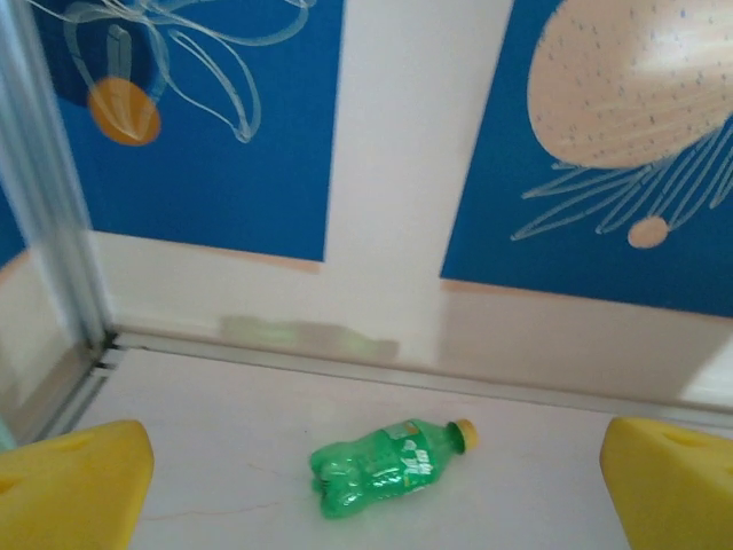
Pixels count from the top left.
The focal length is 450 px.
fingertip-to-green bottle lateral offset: right 3 centimetres
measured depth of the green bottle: 39 centimetres
